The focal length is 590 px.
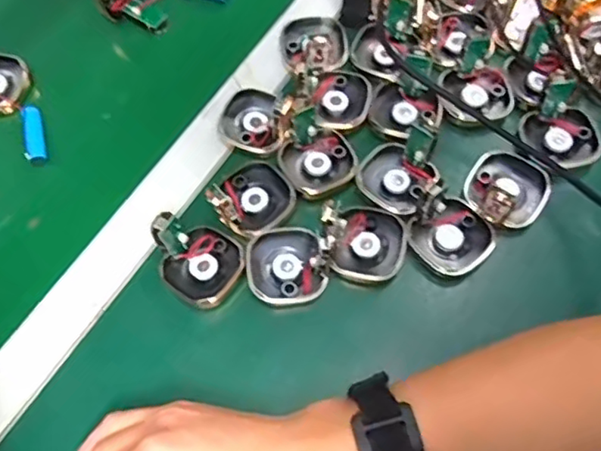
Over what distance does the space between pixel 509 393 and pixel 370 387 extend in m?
0.077

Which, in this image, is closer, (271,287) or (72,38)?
(271,287)

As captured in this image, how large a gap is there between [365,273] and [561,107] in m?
0.198

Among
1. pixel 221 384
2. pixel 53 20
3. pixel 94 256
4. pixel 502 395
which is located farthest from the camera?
pixel 53 20

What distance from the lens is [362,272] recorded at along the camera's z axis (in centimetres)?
41.4

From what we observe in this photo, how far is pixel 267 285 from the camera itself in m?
0.411

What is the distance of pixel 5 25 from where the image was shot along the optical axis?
85.1 centimetres

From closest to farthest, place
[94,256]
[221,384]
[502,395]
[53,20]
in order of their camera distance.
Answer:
[502,395] < [221,384] < [94,256] < [53,20]

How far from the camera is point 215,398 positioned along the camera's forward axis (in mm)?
398

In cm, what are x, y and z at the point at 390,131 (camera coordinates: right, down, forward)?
(6.8, -7.2, 45.2)

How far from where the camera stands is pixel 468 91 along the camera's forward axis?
475 millimetres

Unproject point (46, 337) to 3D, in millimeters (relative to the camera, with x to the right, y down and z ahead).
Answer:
(-175, 77, 409)

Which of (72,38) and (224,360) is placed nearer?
(224,360)

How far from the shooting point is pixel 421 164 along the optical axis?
0.442 metres

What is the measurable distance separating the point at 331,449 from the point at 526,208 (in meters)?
0.229

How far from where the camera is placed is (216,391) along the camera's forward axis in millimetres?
398

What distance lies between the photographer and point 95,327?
0.402 metres

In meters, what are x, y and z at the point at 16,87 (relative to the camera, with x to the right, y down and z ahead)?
(-0.248, -0.120, 0.518)

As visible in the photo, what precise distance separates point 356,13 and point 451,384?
0.312 metres

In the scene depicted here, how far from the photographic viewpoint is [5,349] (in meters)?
0.420

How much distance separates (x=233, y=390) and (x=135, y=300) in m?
0.091

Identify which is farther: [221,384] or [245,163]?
[245,163]

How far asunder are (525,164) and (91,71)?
694mm
